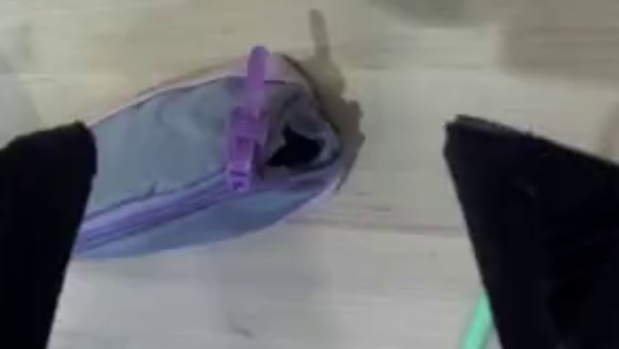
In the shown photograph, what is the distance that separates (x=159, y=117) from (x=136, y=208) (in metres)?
0.053

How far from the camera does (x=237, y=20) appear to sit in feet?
1.323

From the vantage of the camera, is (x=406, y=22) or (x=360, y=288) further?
(x=360, y=288)

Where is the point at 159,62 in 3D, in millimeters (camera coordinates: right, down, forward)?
(-85, -63, 430)

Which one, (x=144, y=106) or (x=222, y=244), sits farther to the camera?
(x=222, y=244)

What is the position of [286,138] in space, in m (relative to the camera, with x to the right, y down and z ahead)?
(-0.011, -0.017, 0.357)

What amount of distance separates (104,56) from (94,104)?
0.033 m

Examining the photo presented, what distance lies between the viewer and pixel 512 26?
0.358 m

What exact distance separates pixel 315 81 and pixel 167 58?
8.8 centimetres

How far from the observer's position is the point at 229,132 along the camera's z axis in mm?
338

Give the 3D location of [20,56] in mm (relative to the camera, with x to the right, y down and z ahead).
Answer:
(-178, -72, 461)

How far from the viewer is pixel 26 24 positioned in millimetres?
451

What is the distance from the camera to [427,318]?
43.5 centimetres

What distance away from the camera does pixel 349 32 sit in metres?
0.385

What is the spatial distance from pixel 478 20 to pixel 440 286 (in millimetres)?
146

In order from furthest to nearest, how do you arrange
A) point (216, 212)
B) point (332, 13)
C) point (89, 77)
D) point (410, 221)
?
point (89, 77), point (410, 221), point (332, 13), point (216, 212)

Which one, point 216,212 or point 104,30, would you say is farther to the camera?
point 104,30

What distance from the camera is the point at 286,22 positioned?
394mm

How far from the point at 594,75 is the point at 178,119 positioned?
0.634 ft

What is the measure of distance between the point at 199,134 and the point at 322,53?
8.4 centimetres

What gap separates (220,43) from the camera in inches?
16.22

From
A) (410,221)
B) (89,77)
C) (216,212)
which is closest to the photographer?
(216,212)

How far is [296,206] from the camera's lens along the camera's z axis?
1.302 ft
